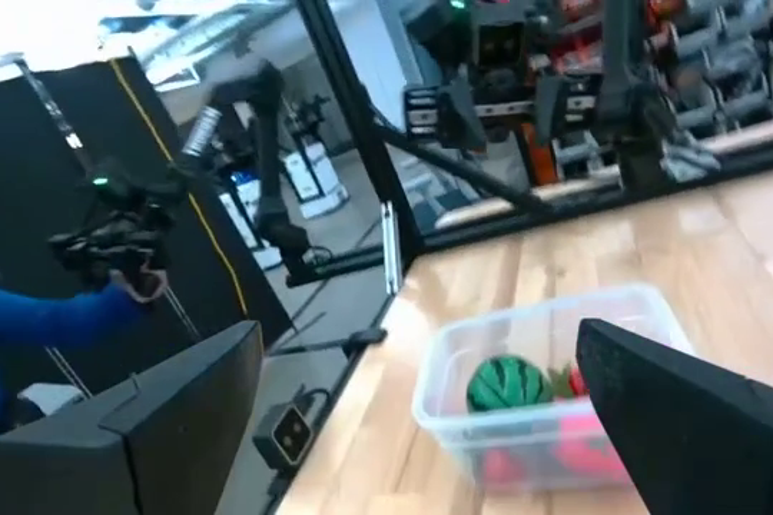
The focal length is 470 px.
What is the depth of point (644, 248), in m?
0.534
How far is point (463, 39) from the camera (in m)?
0.447
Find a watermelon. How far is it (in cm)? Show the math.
Position in the image: (510, 385)
Opposite edges: (468, 387), (544, 376)
Apparent span = √((544 - 468)² + (387 - 376)²) = 77 px
Actual span ≈ 5.4 cm
Distance = focal length × actual span / apparent span = 470 × 5.4 / 77 = 33.0 cm
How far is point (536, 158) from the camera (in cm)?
247.7
